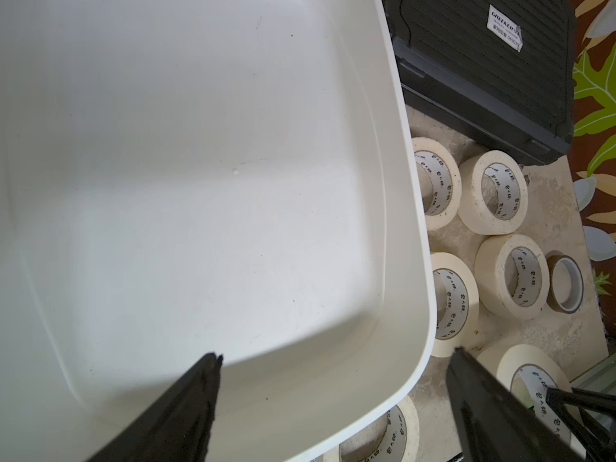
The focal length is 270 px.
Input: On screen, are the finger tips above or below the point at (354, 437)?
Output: above
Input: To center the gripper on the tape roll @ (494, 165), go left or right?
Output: right
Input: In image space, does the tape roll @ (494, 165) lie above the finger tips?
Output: yep
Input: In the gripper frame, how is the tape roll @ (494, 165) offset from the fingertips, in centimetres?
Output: right: 23.7 cm, down: 3.4 cm and forward: 34.0 cm
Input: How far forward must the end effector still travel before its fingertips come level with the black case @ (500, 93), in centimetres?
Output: approximately 33.2 cm
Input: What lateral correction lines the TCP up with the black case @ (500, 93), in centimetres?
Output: right: 21.6 cm
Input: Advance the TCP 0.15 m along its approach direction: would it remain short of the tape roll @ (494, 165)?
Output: yep
